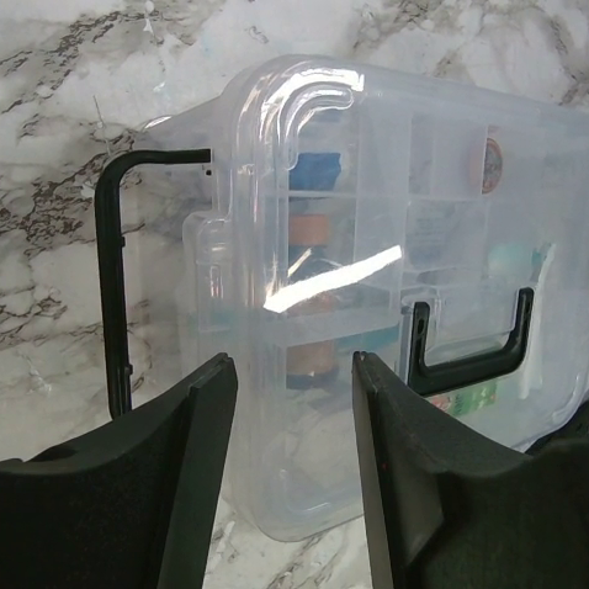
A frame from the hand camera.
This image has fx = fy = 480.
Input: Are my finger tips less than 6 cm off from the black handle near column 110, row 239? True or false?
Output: False
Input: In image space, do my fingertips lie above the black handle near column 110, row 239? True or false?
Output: False
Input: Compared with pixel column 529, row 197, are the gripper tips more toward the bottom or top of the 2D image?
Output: Bottom
